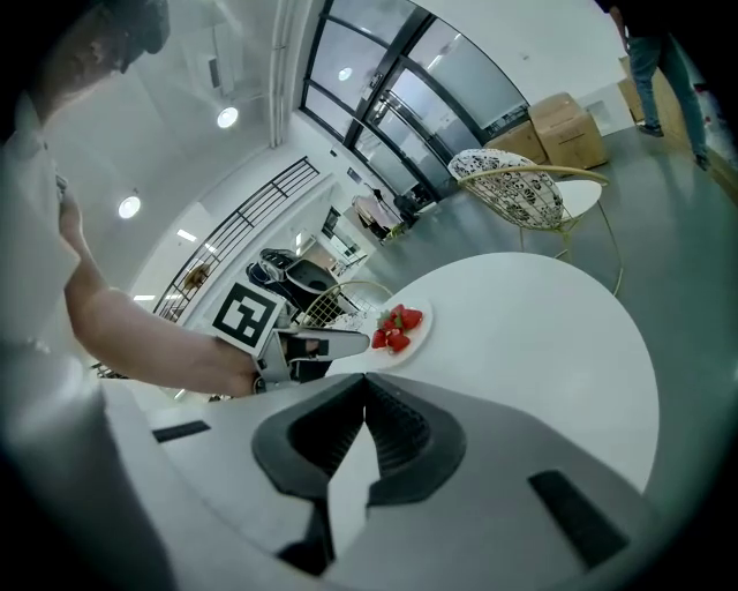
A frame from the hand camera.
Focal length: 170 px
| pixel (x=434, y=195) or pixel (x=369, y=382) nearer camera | pixel (x=369, y=382) |
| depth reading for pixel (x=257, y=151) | 3.75 m |
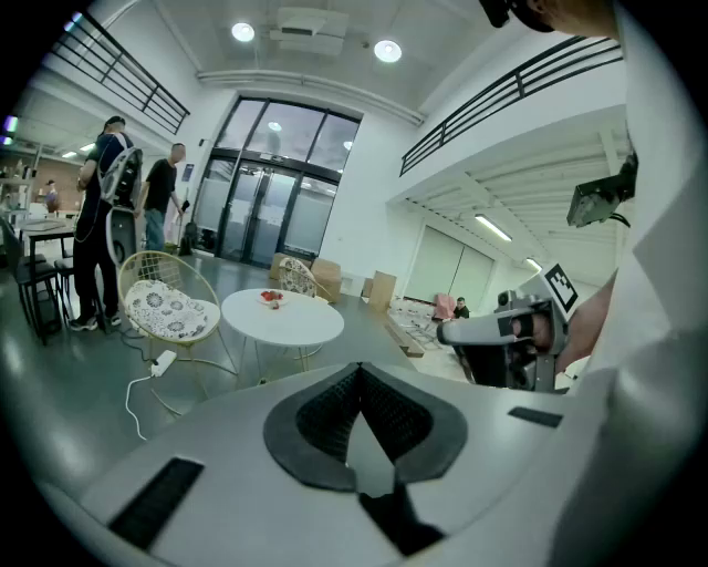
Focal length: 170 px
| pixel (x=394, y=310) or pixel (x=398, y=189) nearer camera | pixel (x=398, y=189) |
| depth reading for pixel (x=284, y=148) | 3.18 m |
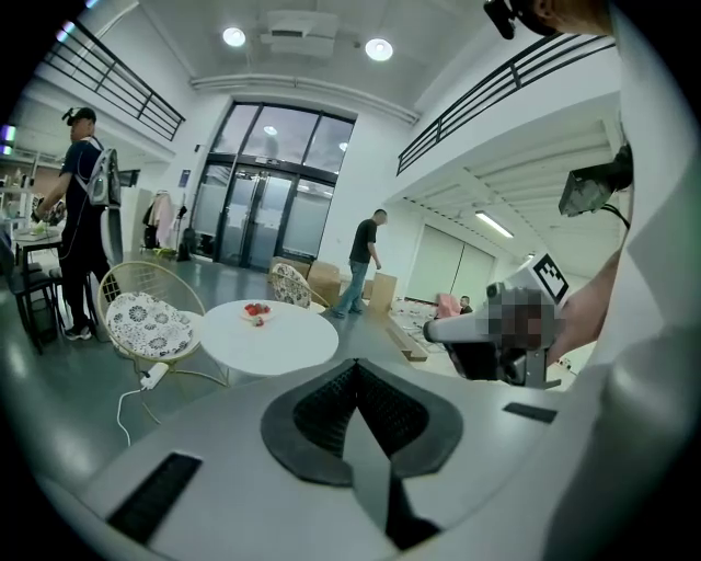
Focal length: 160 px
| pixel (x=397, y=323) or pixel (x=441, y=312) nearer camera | pixel (x=397, y=323) |
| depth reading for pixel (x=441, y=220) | 4.03 m |
